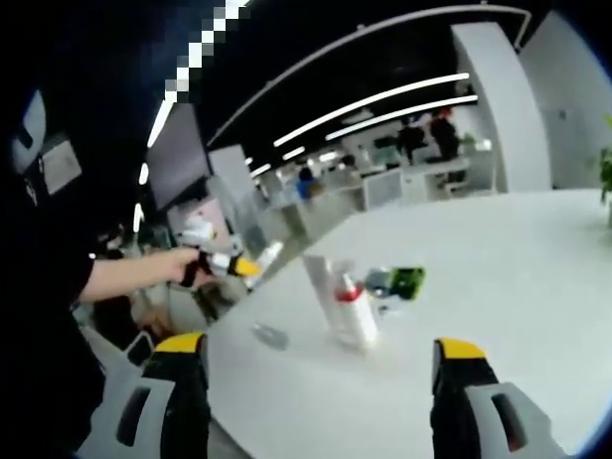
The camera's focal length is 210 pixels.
So how far away from us is the spot at pixel (376,289) in this picture?
about 0.47 m
What's the as-the-crow-flies distance from the spot at pixel (424,400) to the spot at pixel (458,137)?
about 4.64 m
Judge whether the spot at pixel (238,166) lies more than 10 m away from the camera. True or false?
false
What's the z-distance of the spot at pixel (183,300) from the camera?
about 1.54 m
I need to know which of the spot at pixel (458,345) and the spot at pixel (458,137) is farther from the camera.
the spot at pixel (458,137)
the camera and the spot at pixel (424,400) less than 0.36 m apart? True or false?
true
In this picture, how far from the camera is the spot at pixel (253,92)?
about 2.95 m
